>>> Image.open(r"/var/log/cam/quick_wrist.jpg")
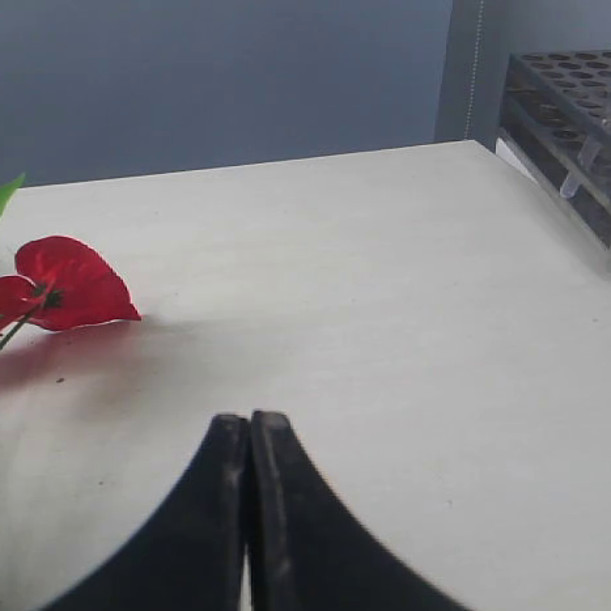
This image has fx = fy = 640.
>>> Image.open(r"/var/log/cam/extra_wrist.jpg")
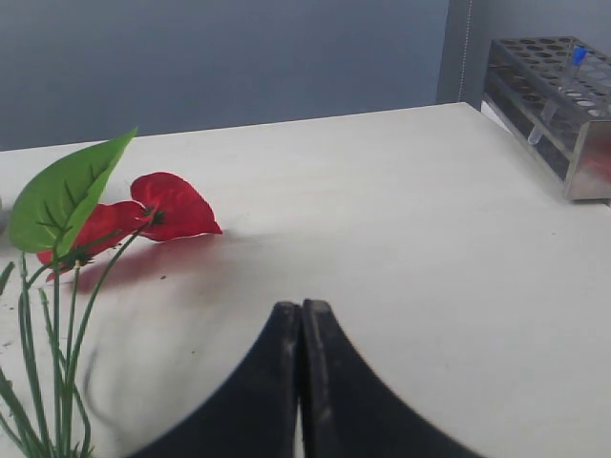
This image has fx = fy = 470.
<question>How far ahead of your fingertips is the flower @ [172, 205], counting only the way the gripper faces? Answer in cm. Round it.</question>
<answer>About 28 centimetres</answer>
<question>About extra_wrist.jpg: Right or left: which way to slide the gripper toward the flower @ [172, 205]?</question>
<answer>Left</answer>
